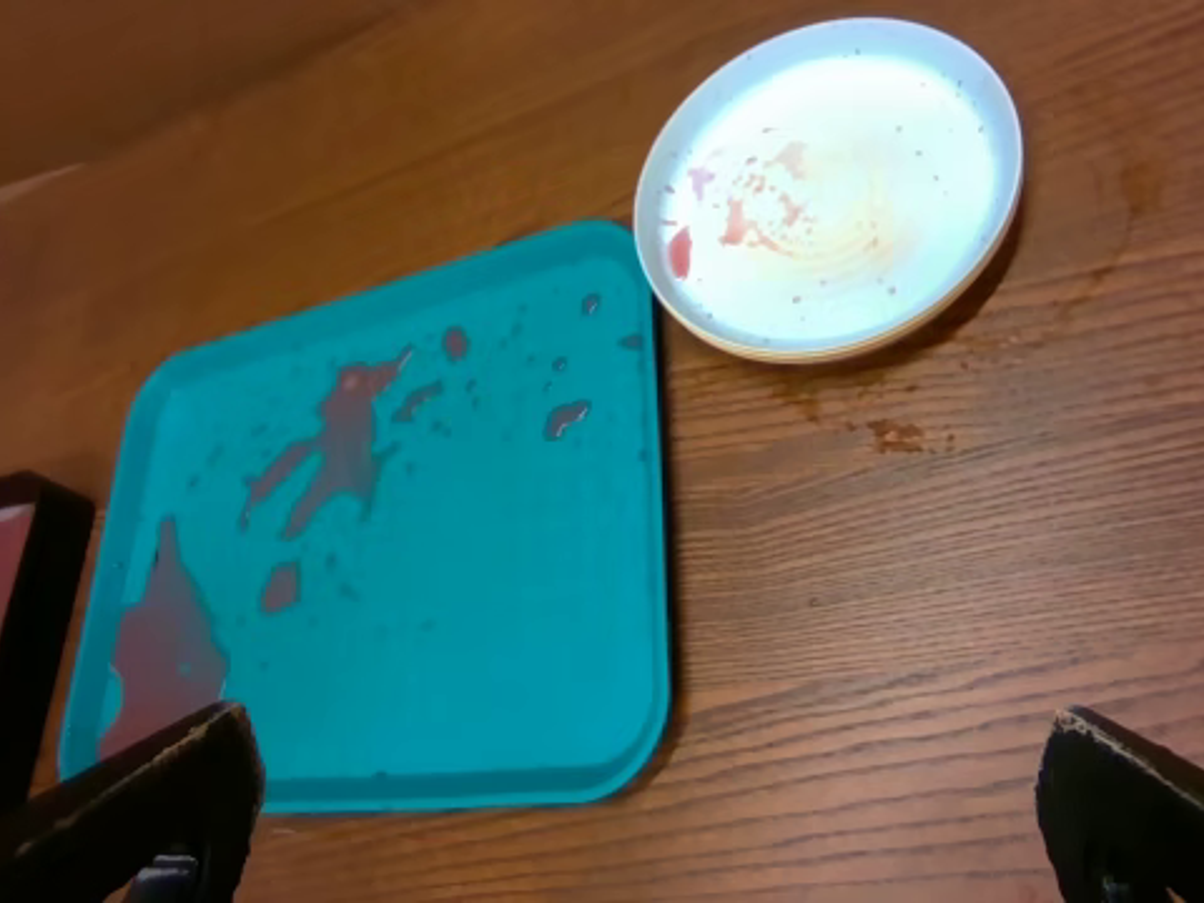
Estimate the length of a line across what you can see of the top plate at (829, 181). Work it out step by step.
Real span ≈ 18.4 cm
Edges: (649, 282), (1013, 100)
Span in pixels = √((1013 − 649)² + (282 − 100)²) = 407 px
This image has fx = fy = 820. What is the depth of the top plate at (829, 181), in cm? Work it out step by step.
Depth = focal length × real span / span in pixels = 820 × 18.4 / 407 = 37.1 cm
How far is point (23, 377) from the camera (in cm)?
69.8
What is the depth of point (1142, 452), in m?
0.316
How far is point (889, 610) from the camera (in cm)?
33.6
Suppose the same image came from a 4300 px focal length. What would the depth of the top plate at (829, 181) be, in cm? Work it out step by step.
Depth = focal length × real span / span in pixels = 4300 × 18.4 / 407 = 194.4 cm
